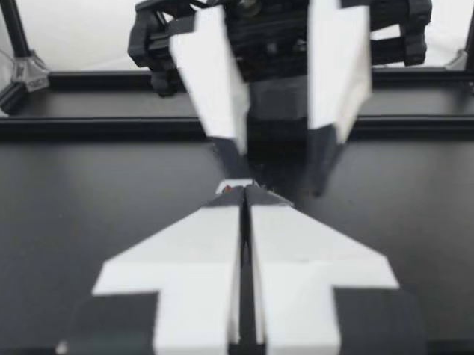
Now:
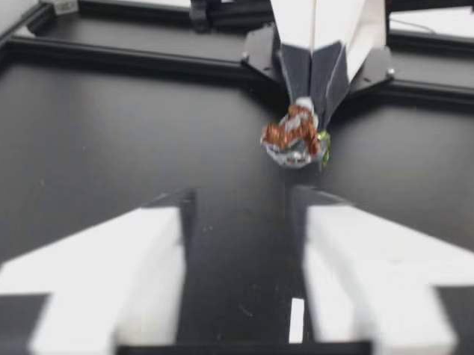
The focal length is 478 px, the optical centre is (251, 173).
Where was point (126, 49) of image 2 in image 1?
[97, 117]
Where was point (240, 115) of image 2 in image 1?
[210, 166]
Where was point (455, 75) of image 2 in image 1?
[408, 103]
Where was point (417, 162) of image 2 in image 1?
[380, 190]
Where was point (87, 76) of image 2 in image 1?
[62, 147]
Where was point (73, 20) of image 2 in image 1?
[45, 95]
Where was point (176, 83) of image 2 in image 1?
[147, 143]
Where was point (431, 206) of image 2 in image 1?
[396, 230]
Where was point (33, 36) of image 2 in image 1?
[7, 116]
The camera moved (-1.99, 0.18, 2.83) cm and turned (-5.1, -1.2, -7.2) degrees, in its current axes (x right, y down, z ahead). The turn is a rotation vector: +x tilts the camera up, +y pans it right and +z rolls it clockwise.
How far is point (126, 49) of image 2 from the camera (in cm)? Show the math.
In image 1: (97, 117)
Lens distortion: small
With the camera's turn undone = (97, 117) rotated by (5.1, 1.2, 7.2) degrees = (117, 55)
Disparity in x = 117 - 126 = -9 px, too small to triangulate
Depth by eye ≈ 63.1 cm
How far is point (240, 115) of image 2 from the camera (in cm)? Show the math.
In image 1: (210, 166)
Lens distortion: small
With the camera's turn undone = (210, 166) rotated by (5.1, 1.2, 7.2) degrees = (224, 119)
Disparity in x = 224 - 240 = -16 px
Pixels from centre = 224 - 251 = -27 px
Depth = (focal length · move right - pixels from centre · move ahead) / disparity = (478 · (-1.99) - (-27) · 2.83) / (-16) = (-951.22 - (-76.41)) / (-16) = -874.81 / (-16) = 54.7 cm
